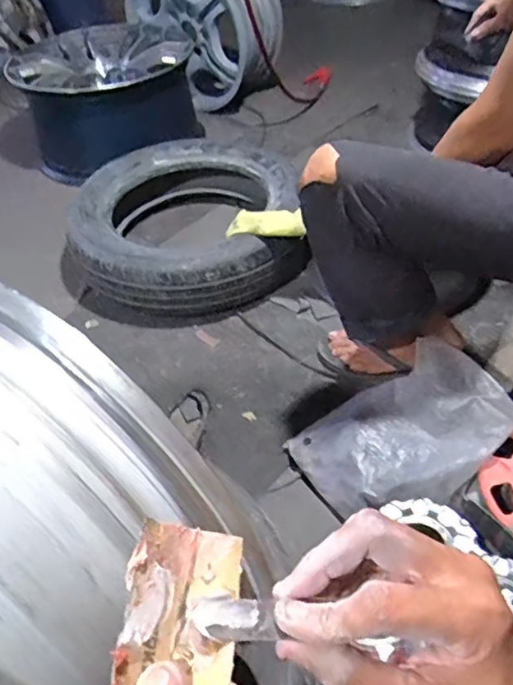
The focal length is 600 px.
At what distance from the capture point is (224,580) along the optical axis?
275 millimetres

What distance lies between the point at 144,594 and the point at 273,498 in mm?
684

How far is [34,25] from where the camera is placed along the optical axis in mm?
2207

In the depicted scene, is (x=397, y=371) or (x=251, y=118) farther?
(x=251, y=118)

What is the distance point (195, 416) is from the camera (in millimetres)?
1036

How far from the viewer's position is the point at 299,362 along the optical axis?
3.578 ft

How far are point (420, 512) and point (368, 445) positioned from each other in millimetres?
118

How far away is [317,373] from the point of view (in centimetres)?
107.3

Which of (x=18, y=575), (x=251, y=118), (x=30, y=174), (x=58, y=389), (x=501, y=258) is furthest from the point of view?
(x=251, y=118)

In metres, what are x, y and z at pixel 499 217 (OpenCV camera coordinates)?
(0.299, -0.153, 0.730)

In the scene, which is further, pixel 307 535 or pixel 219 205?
pixel 219 205

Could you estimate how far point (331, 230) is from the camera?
0.787 m

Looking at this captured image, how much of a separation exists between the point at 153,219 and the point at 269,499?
0.892m

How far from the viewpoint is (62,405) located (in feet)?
1.297

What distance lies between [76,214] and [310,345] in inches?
21.39

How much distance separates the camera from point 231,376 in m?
1.085

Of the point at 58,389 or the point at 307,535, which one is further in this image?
the point at 307,535

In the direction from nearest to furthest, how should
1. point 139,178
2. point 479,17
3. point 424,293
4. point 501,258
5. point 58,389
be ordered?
point 58,389 → point 501,258 → point 424,293 → point 479,17 → point 139,178

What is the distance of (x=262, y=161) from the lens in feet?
4.289

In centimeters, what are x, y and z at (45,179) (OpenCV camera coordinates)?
(-54.0, -41.6, 154.4)

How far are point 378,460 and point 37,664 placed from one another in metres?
0.589

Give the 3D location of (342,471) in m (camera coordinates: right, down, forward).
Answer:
(0.126, 0.189, 0.874)

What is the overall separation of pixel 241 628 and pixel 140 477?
161 mm
